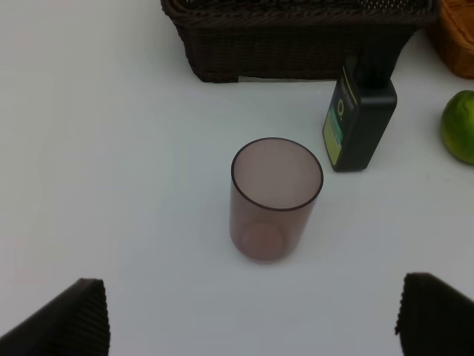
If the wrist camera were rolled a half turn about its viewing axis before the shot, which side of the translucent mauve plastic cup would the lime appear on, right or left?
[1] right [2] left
[2]

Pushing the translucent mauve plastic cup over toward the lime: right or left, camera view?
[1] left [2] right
[2]

